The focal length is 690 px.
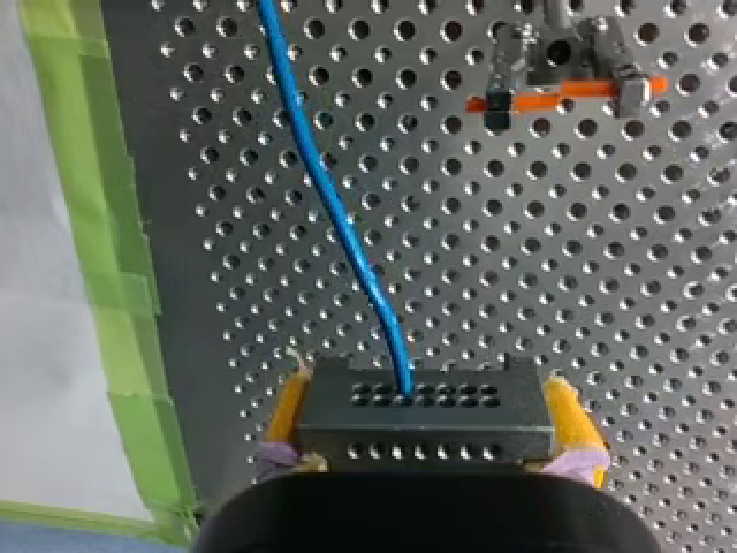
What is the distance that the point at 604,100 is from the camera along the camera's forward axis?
0.298m

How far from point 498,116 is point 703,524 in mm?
368

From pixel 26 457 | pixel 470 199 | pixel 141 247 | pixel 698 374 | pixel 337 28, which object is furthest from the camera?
pixel 26 457

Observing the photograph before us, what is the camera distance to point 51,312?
0.434 metres

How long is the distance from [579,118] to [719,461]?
222 mm

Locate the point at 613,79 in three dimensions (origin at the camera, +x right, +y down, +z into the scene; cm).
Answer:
(5.1, -4.1, 14.2)

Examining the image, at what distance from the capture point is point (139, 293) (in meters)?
0.409

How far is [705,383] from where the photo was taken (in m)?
0.359

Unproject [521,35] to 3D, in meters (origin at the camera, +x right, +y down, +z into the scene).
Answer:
(0.040, -0.062, 0.179)

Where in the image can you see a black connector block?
(422, 411)

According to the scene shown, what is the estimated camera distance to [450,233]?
349 mm

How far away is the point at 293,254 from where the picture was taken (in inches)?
14.68

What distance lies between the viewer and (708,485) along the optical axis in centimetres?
39.6

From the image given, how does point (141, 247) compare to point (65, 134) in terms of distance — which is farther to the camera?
point (141, 247)

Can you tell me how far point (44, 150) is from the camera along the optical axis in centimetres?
37.5

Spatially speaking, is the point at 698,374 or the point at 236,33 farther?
the point at 698,374

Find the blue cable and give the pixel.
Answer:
(330, 197)

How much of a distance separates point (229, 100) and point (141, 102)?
1.76 inches

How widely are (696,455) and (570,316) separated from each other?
0.118 meters
